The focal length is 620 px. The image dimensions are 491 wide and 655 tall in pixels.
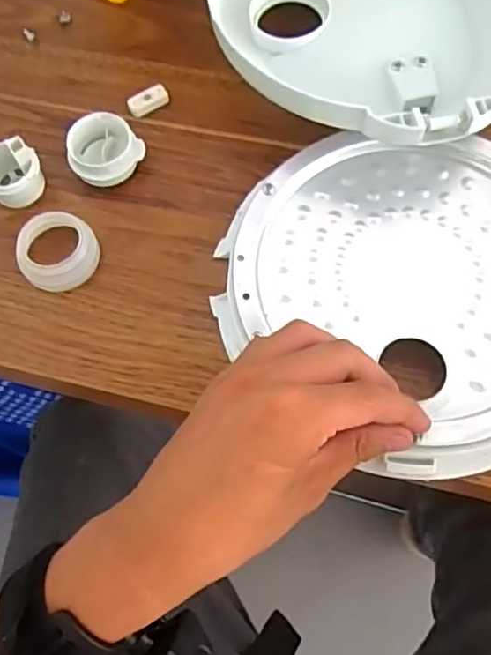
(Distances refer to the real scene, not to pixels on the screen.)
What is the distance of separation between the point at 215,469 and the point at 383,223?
0.580 ft

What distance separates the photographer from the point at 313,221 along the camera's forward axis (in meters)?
0.345

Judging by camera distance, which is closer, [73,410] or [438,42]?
[438,42]

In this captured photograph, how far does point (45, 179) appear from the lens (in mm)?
374

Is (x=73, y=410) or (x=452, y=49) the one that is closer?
(x=452, y=49)

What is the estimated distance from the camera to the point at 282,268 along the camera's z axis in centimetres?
33.7

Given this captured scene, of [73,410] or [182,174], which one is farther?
[73,410]

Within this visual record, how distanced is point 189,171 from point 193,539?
8.90 inches

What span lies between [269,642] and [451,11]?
1.495ft

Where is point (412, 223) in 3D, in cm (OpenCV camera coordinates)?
(9.1, -5.7, 34.5)

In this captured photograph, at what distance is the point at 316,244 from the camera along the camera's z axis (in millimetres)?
340

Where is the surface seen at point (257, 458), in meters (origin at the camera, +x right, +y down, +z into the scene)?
(0.005, 0.051, 0.237)

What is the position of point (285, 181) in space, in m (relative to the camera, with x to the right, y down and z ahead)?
(0.022, -0.081, 0.347)

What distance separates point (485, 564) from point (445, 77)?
0.375m

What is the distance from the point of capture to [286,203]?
0.346m

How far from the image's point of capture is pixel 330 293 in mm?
331

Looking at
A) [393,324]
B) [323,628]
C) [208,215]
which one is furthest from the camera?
[323,628]

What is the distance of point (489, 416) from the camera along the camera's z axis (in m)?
0.294

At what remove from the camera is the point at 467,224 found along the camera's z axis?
13.52 inches

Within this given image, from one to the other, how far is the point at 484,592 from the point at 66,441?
35.0 centimetres

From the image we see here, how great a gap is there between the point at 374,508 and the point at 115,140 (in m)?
0.767

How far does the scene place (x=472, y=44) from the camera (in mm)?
374

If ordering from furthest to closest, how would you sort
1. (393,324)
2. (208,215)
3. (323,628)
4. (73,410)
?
(323,628) > (73,410) > (208,215) > (393,324)
